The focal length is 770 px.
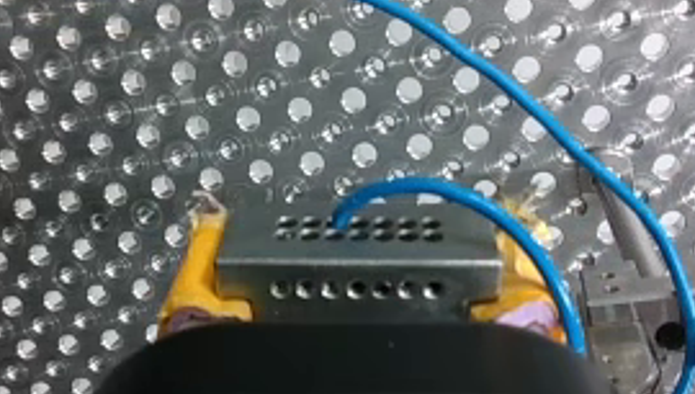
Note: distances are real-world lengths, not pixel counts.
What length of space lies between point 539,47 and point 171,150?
13.8 cm

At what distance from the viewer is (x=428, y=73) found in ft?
0.86

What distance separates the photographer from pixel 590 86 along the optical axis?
0.25 meters

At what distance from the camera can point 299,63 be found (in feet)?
0.89

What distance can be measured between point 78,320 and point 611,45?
23.3 centimetres

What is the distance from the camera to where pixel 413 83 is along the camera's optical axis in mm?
266

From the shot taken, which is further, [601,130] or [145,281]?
[145,281]

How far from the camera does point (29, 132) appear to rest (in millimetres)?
300

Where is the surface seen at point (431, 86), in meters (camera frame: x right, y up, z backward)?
(0.029, 0.038, -0.265)

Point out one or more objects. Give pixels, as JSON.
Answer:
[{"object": "blue cable", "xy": [426, 24]}, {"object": "grey connector", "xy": [353, 289]}, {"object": "clip post", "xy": [647, 300]}]

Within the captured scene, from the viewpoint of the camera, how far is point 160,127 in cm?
28.8

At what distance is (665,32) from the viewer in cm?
24.5

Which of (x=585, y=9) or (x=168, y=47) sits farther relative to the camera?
(x=168, y=47)

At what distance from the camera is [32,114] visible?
29.7 centimetres

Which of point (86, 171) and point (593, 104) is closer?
point (593, 104)

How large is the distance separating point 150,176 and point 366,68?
94 mm

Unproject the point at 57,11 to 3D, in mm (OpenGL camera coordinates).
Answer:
(-105, 68, -283)

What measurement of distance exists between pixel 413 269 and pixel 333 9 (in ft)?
0.52
